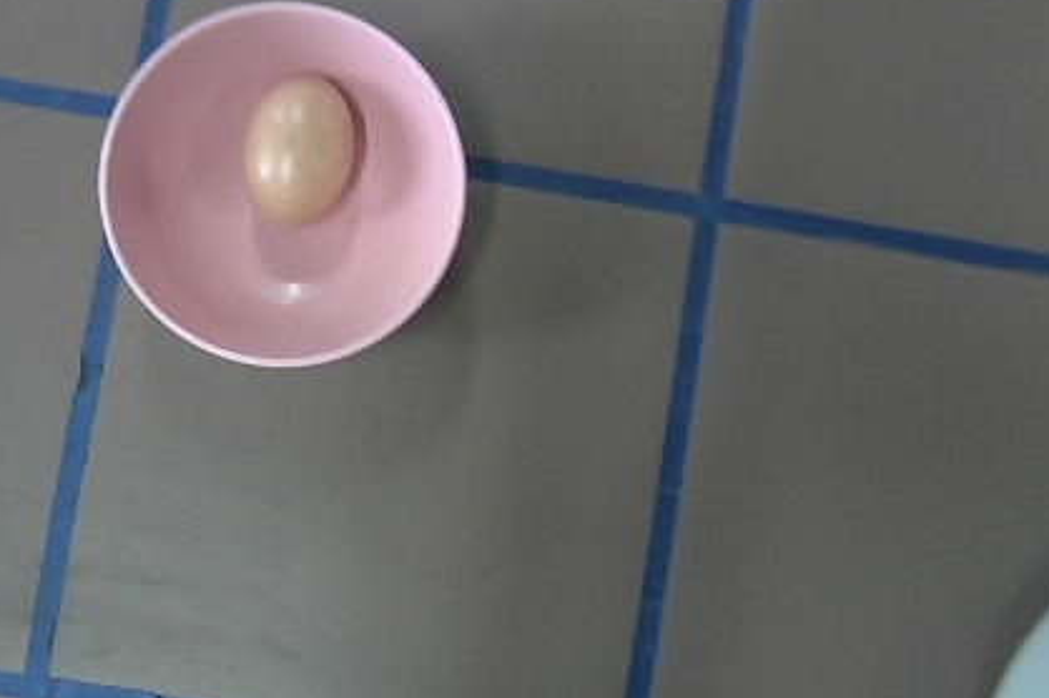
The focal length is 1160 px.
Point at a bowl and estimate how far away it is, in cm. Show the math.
Location: (262, 292)
Endpoints: (101, 184), (465, 184)
Size in pixels = 465 − 101 = 364 px
Real size ≈ 13.6 cm
Distance from the camera = focal length × real size ÷ size in pixels = 1160 × 13.6 ÷ 364 = 43.3 cm
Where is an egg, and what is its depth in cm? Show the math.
Location: (299, 129)
Endpoints: (299, 76), (299, 222)
Size in pixels = 222 − 76 = 146 px
Real size ≈ 5.7 cm
Distance from the camera = focal length × real size ÷ size in pixels = 1160 × 5.7 ÷ 146 = 45.3 cm
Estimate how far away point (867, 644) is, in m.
0.470
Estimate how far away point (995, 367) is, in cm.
47.7
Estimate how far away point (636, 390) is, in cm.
47.8
